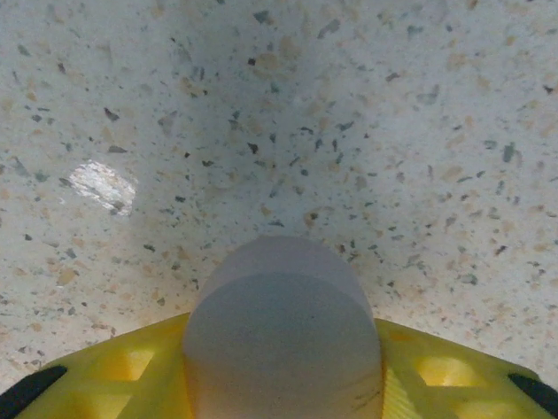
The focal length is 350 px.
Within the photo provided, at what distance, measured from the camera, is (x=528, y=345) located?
11.5 cm

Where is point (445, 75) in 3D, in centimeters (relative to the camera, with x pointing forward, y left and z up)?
(7.6, -3.7, 3.0)

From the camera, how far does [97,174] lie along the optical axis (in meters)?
0.078

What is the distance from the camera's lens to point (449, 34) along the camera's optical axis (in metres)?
0.072

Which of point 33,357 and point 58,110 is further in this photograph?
point 33,357

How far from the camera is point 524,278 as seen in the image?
0.337ft

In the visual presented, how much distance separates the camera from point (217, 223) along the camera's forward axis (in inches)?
3.37

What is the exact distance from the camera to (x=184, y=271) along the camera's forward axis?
0.091m

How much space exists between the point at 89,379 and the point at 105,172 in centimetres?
4.2

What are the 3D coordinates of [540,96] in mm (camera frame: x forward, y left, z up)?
(80, -62, 26)

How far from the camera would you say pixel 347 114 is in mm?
77

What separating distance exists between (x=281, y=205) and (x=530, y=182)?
2.59 inches

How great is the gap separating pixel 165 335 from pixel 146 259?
0.069 feet

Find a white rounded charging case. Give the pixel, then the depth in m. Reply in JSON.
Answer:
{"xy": [281, 297], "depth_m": 0.068}

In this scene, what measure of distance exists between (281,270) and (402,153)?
4.1 centimetres

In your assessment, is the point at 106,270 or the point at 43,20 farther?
the point at 106,270

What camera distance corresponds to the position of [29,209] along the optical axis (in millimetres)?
80
